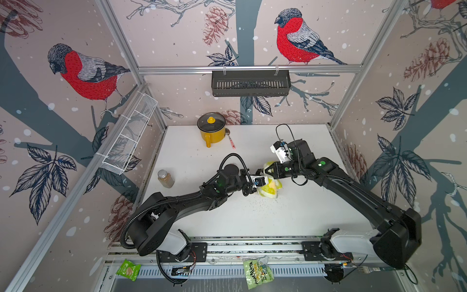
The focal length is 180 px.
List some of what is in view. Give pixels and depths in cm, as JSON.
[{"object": "black hanging wire basket", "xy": [251, 84], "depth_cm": 106.2}, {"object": "yellow pot with lid", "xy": [211, 125], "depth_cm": 110.4}, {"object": "pink handled spoon", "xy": [227, 131], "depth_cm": 118.7}]
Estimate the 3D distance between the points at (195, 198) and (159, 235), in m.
0.146
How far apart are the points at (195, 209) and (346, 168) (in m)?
0.901
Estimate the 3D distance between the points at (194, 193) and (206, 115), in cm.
64.4
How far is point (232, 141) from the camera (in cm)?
114.5
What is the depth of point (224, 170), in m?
0.642
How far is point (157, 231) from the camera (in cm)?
42.6
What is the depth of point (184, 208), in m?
0.496
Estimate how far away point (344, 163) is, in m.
1.057
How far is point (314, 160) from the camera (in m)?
0.609
